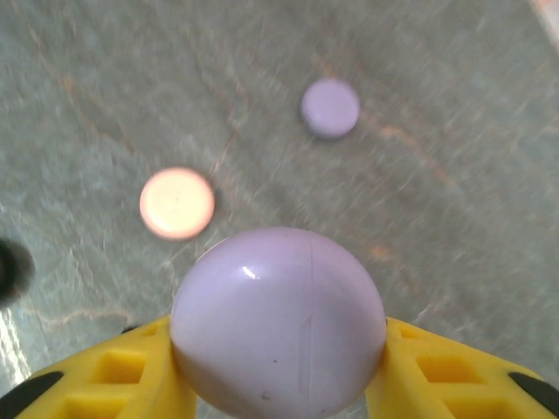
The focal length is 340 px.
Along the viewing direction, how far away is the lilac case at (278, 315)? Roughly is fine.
~3 inches
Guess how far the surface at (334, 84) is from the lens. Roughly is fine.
~11 inches
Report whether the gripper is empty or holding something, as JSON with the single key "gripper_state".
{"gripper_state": "holding something"}
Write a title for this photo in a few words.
Rounded Shapes on Veined Stone
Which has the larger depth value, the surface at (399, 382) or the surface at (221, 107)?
the surface at (221, 107)
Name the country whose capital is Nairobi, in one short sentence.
Nairobi is the capital of Kenya.
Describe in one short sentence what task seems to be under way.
A yellow gripper seems to be picking up or holding a glossy, rounded lilac object.
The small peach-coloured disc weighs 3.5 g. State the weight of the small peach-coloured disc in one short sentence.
The small peach-coloured disc weighs 3.5 g.
